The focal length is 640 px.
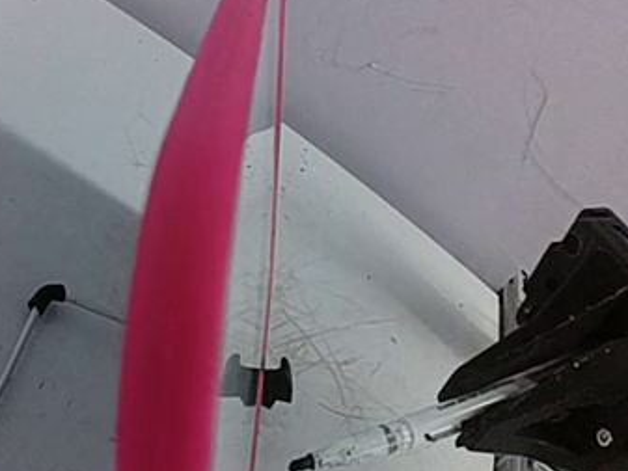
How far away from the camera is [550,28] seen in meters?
0.654

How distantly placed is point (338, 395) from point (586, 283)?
0.277 meters

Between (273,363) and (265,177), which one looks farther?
(265,177)

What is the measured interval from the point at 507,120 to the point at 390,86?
0.142 m

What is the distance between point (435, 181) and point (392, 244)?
0.128 m

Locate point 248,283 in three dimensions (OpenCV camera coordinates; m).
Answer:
(-0.050, 0.037, 0.489)

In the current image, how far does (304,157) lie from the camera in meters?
0.706

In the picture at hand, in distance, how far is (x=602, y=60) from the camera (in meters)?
0.652

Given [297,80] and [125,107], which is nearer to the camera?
[125,107]

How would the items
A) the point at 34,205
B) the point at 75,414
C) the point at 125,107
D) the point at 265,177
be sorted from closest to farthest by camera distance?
1. the point at 75,414
2. the point at 34,205
3. the point at 125,107
4. the point at 265,177

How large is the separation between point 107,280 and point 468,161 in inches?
19.03

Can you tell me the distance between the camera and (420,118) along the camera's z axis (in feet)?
2.408

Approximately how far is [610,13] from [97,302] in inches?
23.75

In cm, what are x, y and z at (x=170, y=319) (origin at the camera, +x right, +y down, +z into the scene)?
(-1.0, 0.6, 4.4)

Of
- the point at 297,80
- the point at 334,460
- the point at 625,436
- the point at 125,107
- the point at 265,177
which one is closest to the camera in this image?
the point at 334,460

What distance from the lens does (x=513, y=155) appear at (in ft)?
2.377

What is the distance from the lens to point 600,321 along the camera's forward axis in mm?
208

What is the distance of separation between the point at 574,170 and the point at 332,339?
0.398 meters

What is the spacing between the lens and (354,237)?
0.643m

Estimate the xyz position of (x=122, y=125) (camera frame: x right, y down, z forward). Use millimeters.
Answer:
(-167, -99, 538)

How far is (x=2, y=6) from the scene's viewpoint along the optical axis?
57.4 centimetres

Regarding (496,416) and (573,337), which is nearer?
(496,416)

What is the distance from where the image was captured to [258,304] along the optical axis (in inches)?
18.75
